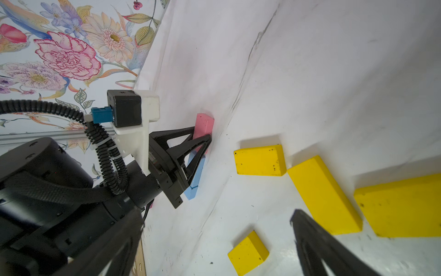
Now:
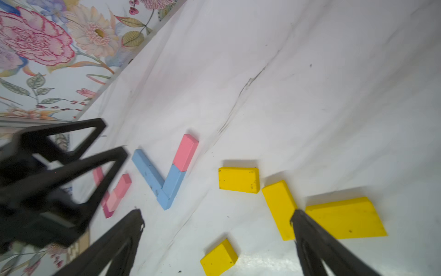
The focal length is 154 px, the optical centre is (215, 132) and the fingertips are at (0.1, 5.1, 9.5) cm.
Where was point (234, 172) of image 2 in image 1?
[251, 152]
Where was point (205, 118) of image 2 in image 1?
[216, 96]
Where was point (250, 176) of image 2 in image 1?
[270, 155]
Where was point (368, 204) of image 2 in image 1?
out of view
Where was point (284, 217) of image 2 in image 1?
[321, 204]
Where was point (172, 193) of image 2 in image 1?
[194, 182]
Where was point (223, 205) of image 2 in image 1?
[246, 192]
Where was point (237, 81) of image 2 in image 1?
[244, 41]
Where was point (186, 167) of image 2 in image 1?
[203, 153]
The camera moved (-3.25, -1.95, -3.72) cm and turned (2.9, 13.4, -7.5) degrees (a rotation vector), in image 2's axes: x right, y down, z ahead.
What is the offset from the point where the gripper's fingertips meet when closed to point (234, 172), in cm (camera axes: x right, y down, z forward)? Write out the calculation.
In image 1: (251, 152)
Lens distortion: small
With the camera's turn undone = (251, 152) rotated by (-2.9, -13.4, 7.5) degrees = (211, 162)
Shift in x = 211 - 234 = -23 px
Pixels from centre = 211 - 215 = -4 px
Depth = (focal length * move right - pixels from centre * move ahead) / shift = (154 * (-3.25) - (-4) * (-3.72)) / (-23) = (-500.5 - 14.88) / (-23) = -515.38 / (-23) = 22.4 cm
Right of the camera: about 2.8 cm
Down from the camera: about 5.3 cm
From the fingertips = (right, down, depth) - fingertips = (2.8, 5.3, 22.4) - (0.1, 5.1, 9.5) = (2.7, 0.2, 12.9) cm
Would closing now pinch that exact spot? no
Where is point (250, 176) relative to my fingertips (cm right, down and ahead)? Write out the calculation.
In image 1: (270, 155)
Lens distortion: small
With the camera's turn undone = (270, 155) rotated by (-2.9, -13.4, 7.5) degrees = (229, 166)
Shift in x = 229 - 250 = -21 px
Pixels from centre = 229 - 215 = 14 px
Depth = (focal length * move right - pixels from centre * move ahead) / shift = (154 * (-3.25) - 14 * (-3.72)) / (-21) = (-500.5 - (-52.08)) / (-21) = -448.42 / (-21) = 21.4 cm
Right of the camera: about 4.8 cm
Down from the camera: about 5.7 cm
From the fingertips = (right, down, depth) - fingertips = (4.8, 5.7, 21.4) - (0.1, 5.1, 9.5) = (4.7, 0.6, 11.9) cm
Would closing now pinch that exact spot? no
